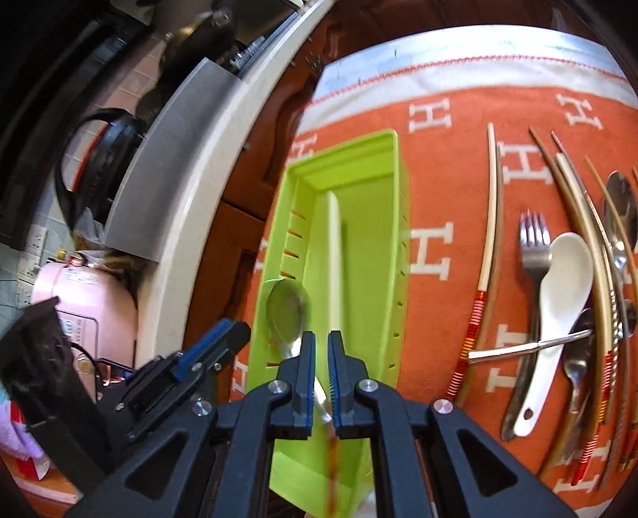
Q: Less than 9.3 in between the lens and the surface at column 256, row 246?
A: No
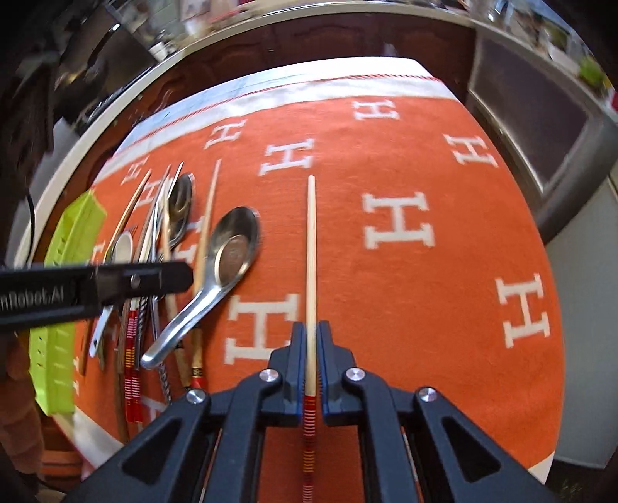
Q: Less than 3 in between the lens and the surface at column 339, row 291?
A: No
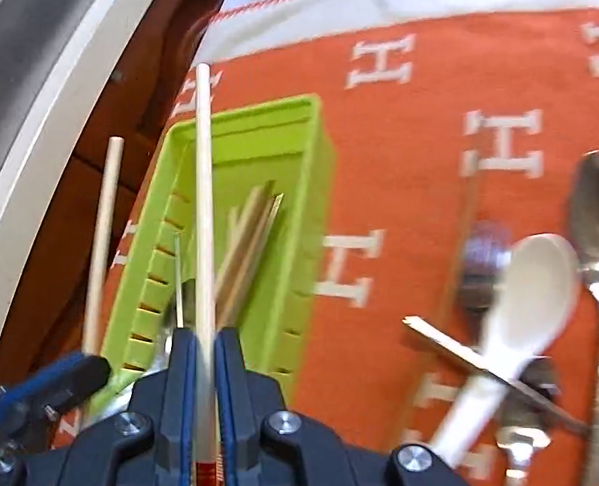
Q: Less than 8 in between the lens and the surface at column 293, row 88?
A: No
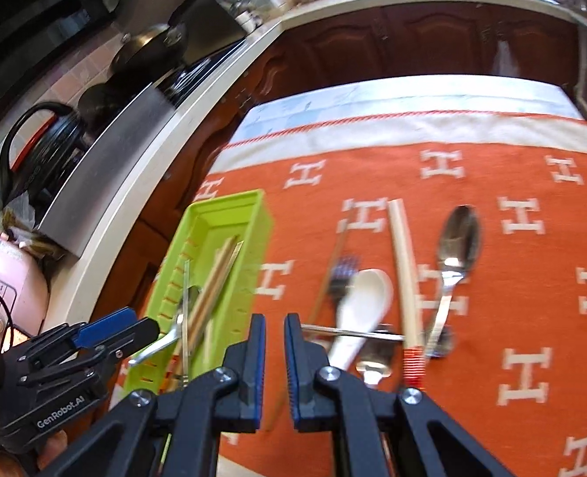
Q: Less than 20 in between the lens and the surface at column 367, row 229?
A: Yes
